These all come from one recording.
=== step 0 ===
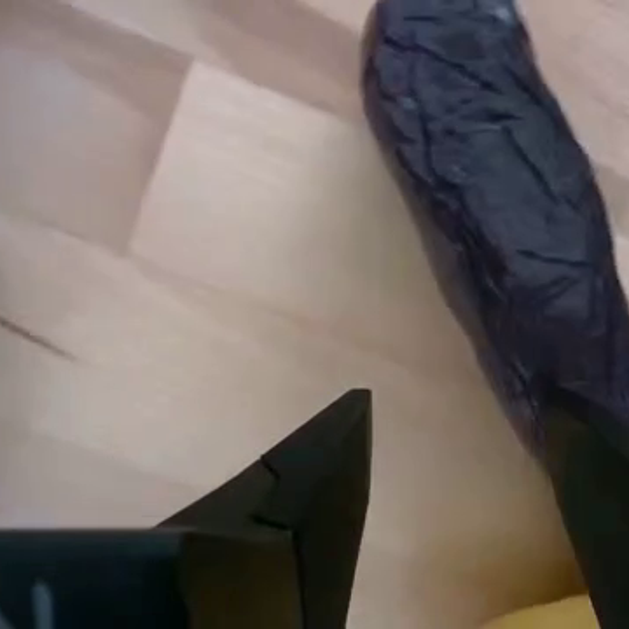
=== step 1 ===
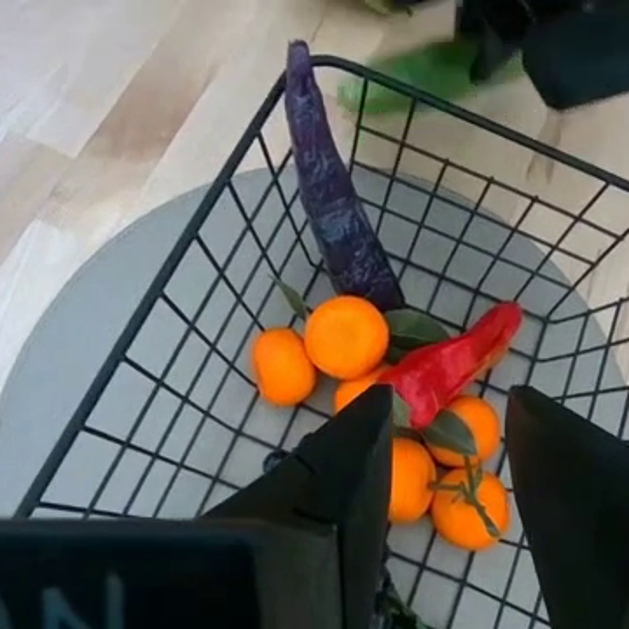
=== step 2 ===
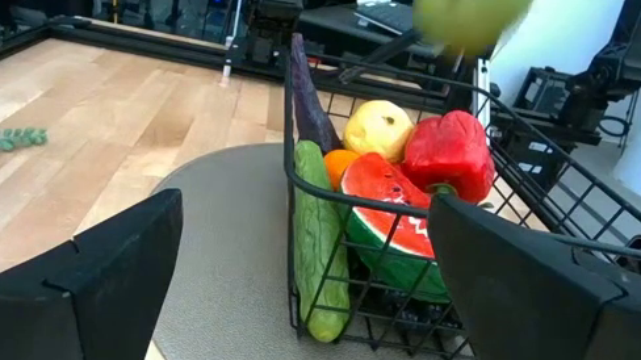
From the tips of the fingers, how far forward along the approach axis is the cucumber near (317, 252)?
15.6 cm
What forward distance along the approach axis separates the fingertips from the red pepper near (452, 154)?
25.0 cm
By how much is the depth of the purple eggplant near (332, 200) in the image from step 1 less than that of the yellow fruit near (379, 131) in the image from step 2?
12.2 cm
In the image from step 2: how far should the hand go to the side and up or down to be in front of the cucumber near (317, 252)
2.3 cm right; 12.2 cm down
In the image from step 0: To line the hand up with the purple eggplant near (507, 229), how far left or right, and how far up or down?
0.9 cm right; 3.7 cm up
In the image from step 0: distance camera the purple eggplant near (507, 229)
9.7 cm
